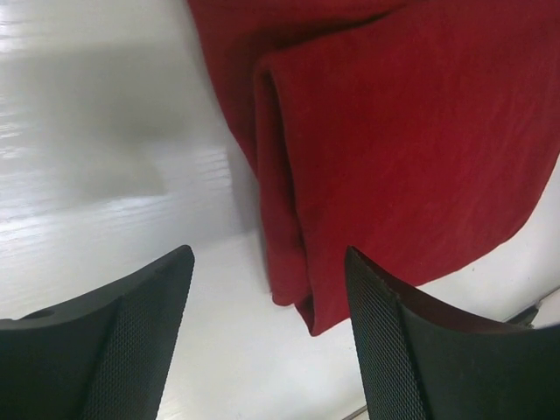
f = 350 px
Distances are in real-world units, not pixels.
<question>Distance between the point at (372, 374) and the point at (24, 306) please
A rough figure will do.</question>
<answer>My estimate is 16 centimeters.</answer>
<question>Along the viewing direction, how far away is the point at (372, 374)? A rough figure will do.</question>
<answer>Depth: 10 centimeters.</answer>
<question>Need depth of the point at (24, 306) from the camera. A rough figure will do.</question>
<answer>Estimated at 16 centimeters.</answer>
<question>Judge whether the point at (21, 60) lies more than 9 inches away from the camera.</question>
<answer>no</answer>
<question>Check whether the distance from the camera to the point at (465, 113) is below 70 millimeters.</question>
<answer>no</answer>
